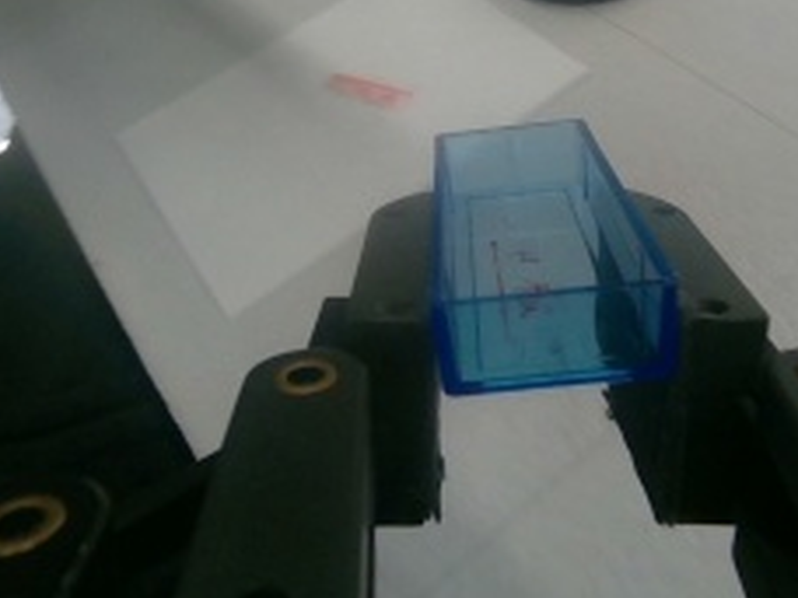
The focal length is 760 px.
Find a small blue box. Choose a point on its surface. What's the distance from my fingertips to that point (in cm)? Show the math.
Where the fingertips would meet: pixel (513, 256), depth ≈ 11.2 cm
Small blue box: pixel (582, 253), depth ≈ 9.6 cm
Ahead = object depth − fingertip depth = 9.6 − 11.2 = -1.6 cm
Right of the fingertips ≈ 0.7 cm
Down from the fingertips ≈ -0.1 cm
Straight-line distance = √(ahead² + right² + down²) = √((-1.6)² + 0.7² + (-0.1)²) = 1.7 cm
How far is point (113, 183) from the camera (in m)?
0.277
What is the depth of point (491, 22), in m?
0.295
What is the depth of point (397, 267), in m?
0.089
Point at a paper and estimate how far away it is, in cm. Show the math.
Location: (271, 155)
Edges: (171, 228), (500, 15)
Size in pixels = √((500 − 171)² + (228 − 15)²) = 392 px
Real size ≈ 14.5 cm
Distance = focal length × real size / size in pixels = 760 × 14.5 / 392 = 28.1 cm
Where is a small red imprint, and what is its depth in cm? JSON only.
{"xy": [365, 89], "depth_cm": 28.4}
